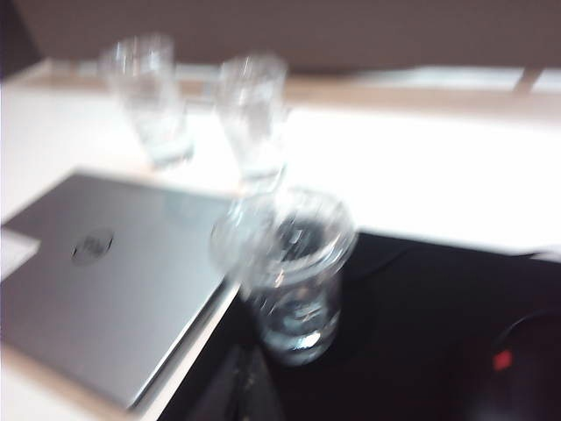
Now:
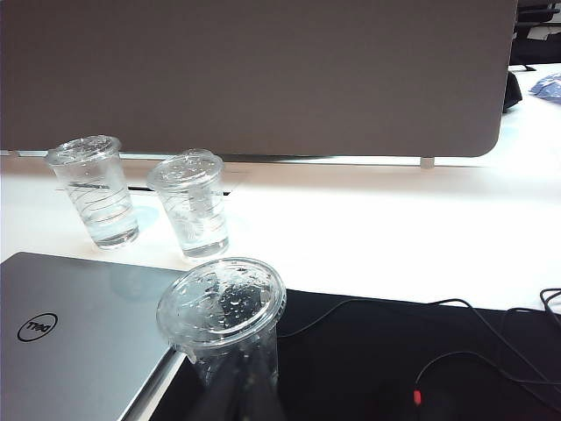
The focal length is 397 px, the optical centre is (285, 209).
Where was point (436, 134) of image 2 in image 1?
[542, 50]
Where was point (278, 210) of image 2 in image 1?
[342, 136]
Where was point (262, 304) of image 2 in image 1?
[327, 244]
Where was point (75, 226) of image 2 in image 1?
[131, 143]
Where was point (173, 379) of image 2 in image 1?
[226, 309]
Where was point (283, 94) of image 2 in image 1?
out of view
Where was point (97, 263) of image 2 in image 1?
[153, 184]
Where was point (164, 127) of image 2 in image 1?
[221, 39]
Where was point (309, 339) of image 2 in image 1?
[373, 281]
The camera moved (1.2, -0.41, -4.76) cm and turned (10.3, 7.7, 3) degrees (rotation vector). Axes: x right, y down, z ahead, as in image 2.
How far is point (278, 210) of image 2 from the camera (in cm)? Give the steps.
In image 1: (342, 136)
Lens distortion: small
Without the rotation = (342, 136) rotated by (-10.3, -7.7, -3) degrees = (286, 207)
Disparity in x = 286 - 278 = 8 px, too small to triangulate
Depth ~ 62.2 cm
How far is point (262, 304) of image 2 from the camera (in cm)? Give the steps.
In image 1: (327, 244)
Lens distortion: small
Without the rotation = (327, 244) rotated by (-10.3, -7.7, -3) degrees = (278, 317)
Disparity in x = 278 - 262 = 16 px
Pixels from centre = 278 - 285 = -7 px
Depth = (focal length * move right - pixels from centre * move ahead) / disparity = (397 * 1.2 - (-7) * (-4.76)) / 16 = (476.4 - 33.32) / 16 = 443.08 / 16 = 27.7 cm
